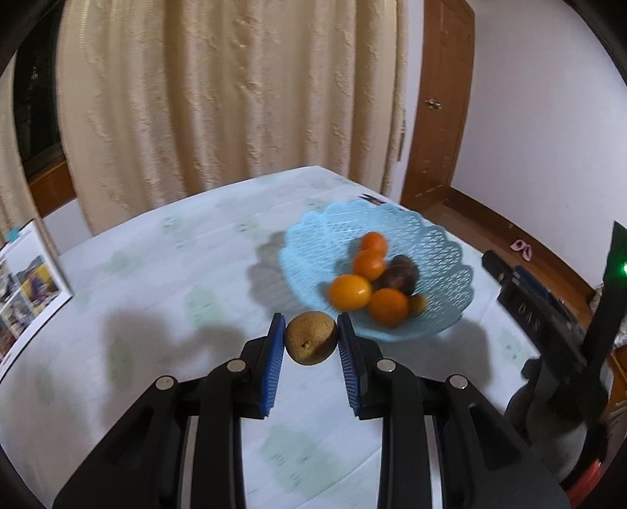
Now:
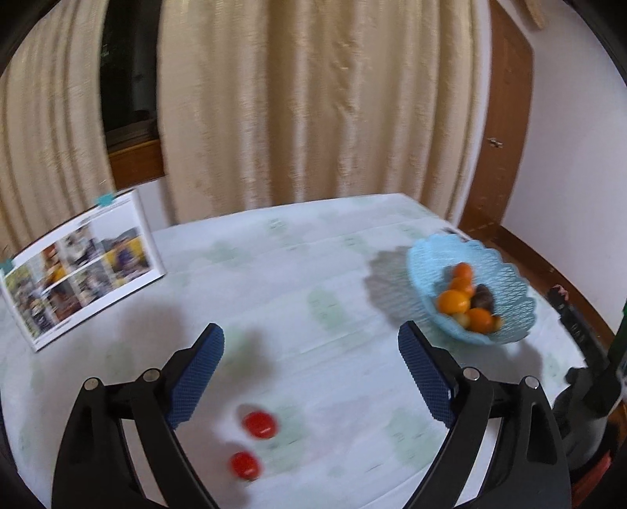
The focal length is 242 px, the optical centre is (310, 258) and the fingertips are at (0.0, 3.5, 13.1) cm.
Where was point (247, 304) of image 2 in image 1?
[131, 313]
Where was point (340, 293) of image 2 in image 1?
[219, 289]
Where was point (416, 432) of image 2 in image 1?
[301, 454]
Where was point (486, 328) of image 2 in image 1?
[399, 314]
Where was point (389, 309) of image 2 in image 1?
[273, 301]
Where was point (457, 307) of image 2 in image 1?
[354, 292]
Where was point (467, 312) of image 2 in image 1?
[371, 297]
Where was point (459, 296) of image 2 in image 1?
[356, 279]
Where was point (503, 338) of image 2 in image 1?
[429, 324]
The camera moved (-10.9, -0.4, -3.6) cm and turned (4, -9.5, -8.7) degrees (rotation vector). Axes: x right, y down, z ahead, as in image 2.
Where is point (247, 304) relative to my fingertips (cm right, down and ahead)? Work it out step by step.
Same point in image 1: (131, 313)
Lens distortion: too large to triangulate
Estimated depth ≈ 29.7 cm
Right of the camera ≈ -8.1 cm
Down from the camera ≈ 5.9 cm
From the fingertips = (right, down, depth) − fingertips = (-8.1, 5.9, 29.7) − (0.0, 3.5, 13.1) = (-8.1, 2.4, 16.6) cm
Would the fingertips close on that exact spot? no
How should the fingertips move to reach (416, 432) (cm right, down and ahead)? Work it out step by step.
Same point in image 1: (301, 454)
Lens distortion: too large to triangulate
Estimated depth ≈ 17.0 cm
Right of the camera ≈ 10.2 cm
Down from the camera ≈ 16.6 cm
From the fingertips = (right, down, depth) − fingertips = (10.2, 16.6, 17.0) − (0.0, 3.5, 13.1) = (10.2, 13.1, 3.9) cm
Would the fingertips close on that exact spot? no
